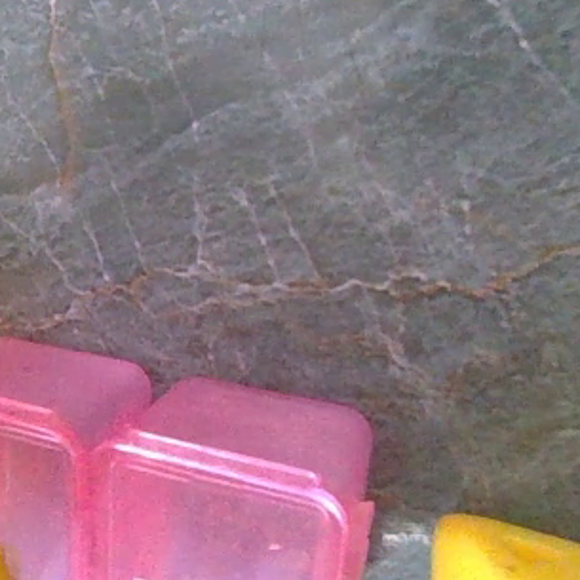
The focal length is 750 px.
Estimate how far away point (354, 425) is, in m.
0.09
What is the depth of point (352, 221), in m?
0.09
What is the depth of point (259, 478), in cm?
7.4
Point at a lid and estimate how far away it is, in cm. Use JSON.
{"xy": [231, 542], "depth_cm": 7.7}
